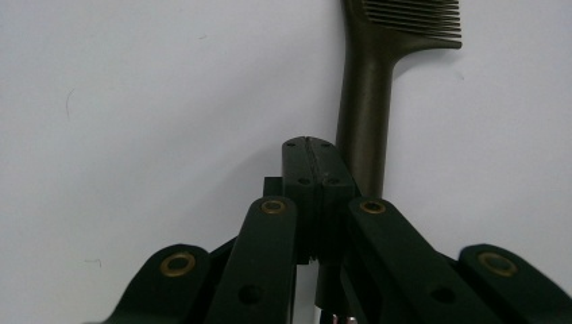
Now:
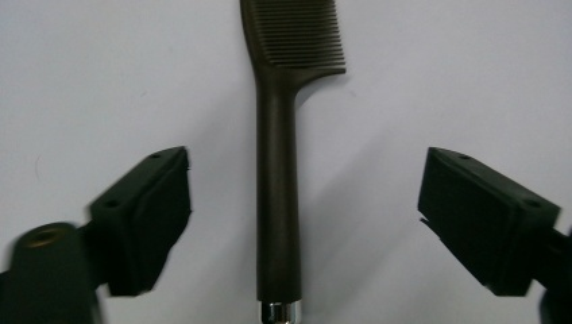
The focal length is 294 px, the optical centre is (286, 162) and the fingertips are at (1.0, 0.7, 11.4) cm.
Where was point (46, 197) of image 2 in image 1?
[75, 139]
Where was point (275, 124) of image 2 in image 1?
[369, 95]
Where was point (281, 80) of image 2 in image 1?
[381, 43]
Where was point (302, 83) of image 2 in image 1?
[407, 50]
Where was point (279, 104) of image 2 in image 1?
[377, 71]
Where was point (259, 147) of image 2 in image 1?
[344, 119]
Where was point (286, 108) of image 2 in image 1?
[384, 77]
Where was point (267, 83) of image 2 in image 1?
[364, 43]
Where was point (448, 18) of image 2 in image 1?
out of view
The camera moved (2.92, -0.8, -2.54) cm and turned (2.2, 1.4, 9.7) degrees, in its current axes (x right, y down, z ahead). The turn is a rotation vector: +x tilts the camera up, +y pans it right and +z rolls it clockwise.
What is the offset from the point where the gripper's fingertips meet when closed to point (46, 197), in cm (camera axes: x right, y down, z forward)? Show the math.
Match in image 1: (75, 139)
Lens distortion: small
Without the rotation = (75, 139) rotated by (-2.2, -1.4, -9.7) degrees = (64, 187)
Shift in x = 64 - 46 = 18 px
Pixels from centre = 64 - 286 = -222 px
Depth = (focal length * move right - pixels from centre * move ahead) / shift = (294 * 2.92 - (-222) * (-2.54)) / 18 = (858.48 - 563.88) / 18 = 294.6 / 18 = 16.4 cm
Right of the camera ~ -13.6 cm
Down from the camera ~ 2.0 cm
Offset = (right, down, depth) - fingertips = (-13.6, 2.0, 16.4) - (1.0, 0.7, 11.4) = (-14.6, 1.3, 5.0) cm
Is that point where the fingertips would close? no
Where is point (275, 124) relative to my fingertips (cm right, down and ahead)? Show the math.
Match in image 1: (369, 95)
Lens distortion: small
Without the rotation = (369, 95) rotated by (-2.2, -1.4, -9.7) degrees = (349, 95)
Shift in x = 349 - 275 = 74 px
Pixels from centre = 349 - 286 = 63 px
Depth = (focal length * move right - pixels from centre * move ahead) / shift = (294 * 2.92 - 63 * (-2.54)) / 74 = (858.48 - (-160.02)) / 74 = 1018.5 / 74 = 13.8 cm
Right of the camera = (x - centre x) * depth / focal length = (275 - 286) * 13.8 / 294 = -0.5 cm
Down from the camera = (y - centre y) * depth / focal length = (124 - 162) * 13.8 / 294 = -1.8 cm
Offset = (right, down, depth) - fingertips = (-0.5, -1.8, 13.8) - (1.0, 0.7, 11.4) = (-1.5, -2.5, 2.4) cm
Is that point where the fingertips would close? no
